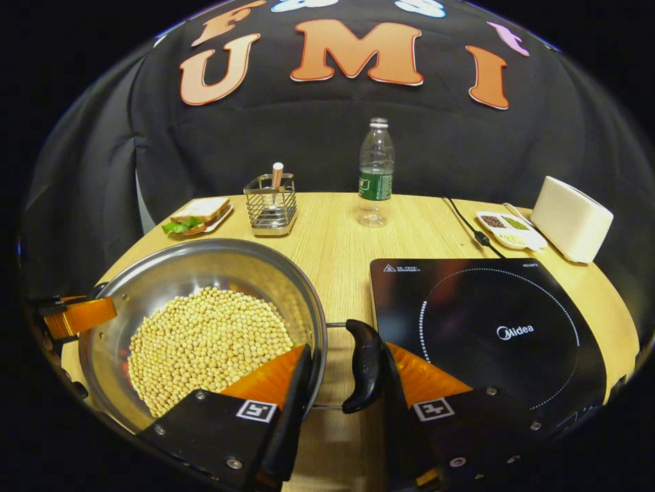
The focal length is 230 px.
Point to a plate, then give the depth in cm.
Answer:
(217, 222), 47.0 cm

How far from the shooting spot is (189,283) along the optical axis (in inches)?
10.20

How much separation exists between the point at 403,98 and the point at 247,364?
0.709 m

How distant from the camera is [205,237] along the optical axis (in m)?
0.436

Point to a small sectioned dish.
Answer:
(511, 229)

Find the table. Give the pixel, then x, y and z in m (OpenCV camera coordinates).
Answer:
(341, 253), at (0.024, 0.015, 0.378)

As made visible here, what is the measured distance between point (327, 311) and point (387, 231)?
240 mm

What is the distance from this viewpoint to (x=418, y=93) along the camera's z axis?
432 millimetres

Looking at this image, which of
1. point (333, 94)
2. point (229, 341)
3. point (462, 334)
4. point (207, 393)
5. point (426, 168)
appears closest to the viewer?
point (207, 393)

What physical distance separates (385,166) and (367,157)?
1.49 inches

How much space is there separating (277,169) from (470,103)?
0.601 metres

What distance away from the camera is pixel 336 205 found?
1.790ft

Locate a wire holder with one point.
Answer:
[270, 201]

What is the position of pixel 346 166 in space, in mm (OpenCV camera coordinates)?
(53, -259, 601)

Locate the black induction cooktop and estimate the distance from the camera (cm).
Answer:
[493,329], 15.9 cm

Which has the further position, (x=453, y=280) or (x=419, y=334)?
(x=453, y=280)

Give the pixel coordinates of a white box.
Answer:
[571, 218]

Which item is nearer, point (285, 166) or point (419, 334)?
point (419, 334)

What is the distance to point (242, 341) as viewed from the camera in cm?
20.4

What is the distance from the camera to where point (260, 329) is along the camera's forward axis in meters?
0.216

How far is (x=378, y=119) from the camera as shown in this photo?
0.331 m

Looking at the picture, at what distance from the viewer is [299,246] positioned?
0.402 meters

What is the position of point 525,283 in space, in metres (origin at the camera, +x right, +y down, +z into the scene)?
(0.263, 0.055, 0.204)
